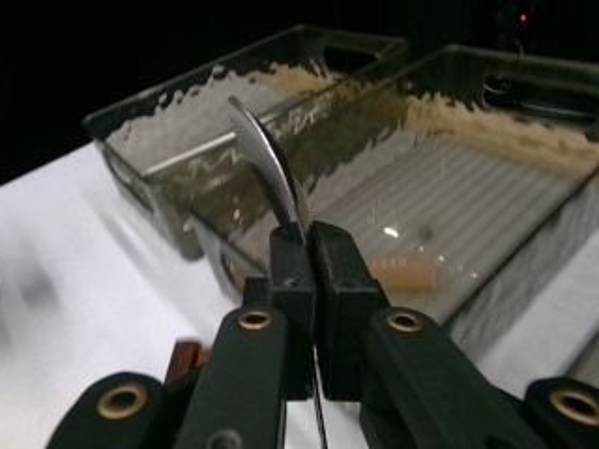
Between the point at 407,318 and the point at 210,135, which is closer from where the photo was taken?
the point at 407,318

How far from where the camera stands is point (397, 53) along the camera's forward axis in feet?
1.165

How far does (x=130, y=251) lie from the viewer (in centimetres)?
32.3

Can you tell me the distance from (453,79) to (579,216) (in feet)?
0.575

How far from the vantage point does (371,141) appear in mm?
328

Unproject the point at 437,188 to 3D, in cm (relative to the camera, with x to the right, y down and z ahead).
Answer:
(10.5, -2.8, 32.4)

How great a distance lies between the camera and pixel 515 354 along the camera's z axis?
8.55 inches

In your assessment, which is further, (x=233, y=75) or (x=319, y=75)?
(x=319, y=75)

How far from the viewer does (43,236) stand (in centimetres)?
35.8

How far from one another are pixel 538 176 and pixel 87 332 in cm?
34.4

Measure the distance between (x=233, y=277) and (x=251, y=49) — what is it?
0.955 feet

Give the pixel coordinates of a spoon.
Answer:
(272, 169)

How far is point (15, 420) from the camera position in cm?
22.5

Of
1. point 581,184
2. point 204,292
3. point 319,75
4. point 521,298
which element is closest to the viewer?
point 581,184

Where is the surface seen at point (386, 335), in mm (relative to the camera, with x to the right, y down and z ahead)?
(14, 18, 66)

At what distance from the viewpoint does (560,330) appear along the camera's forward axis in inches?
8.84

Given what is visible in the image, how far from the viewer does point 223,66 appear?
0.414 metres

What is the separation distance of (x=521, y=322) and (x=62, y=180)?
0.444 metres
